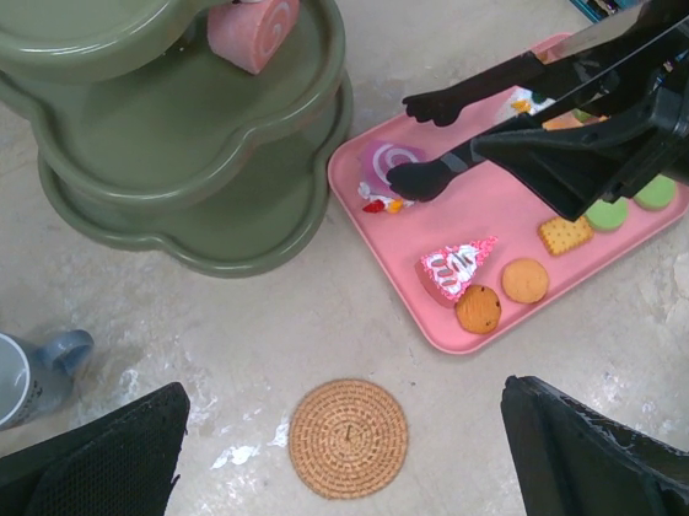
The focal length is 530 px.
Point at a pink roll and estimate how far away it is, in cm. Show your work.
Position in the image: (248, 27)
Endpoints: (208, 37), (285, 37)
Size in the image = 285 - 208 = 77 px
Real size ≈ 5.0 cm
Distance from the camera = focal length · real size / size in the image = 530 · 5.0 / 77 = 34.4 cm
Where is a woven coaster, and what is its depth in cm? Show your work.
Position in the image: (349, 436)
Endpoints: (289, 439), (407, 439)
Size in the image = 407 - 289 = 118 px
Real size ≈ 9.9 cm
Distance from the camera = focal length · real size / size in the image = 530 · 9.9 / 118 = 44.5 cm
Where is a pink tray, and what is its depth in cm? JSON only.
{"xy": [486, 208], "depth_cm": 49.4}
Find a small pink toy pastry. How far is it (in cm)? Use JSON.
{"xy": [447, 267], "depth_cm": 44.1}
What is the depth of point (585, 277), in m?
0.483
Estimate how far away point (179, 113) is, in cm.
34.7
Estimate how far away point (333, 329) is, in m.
0.462
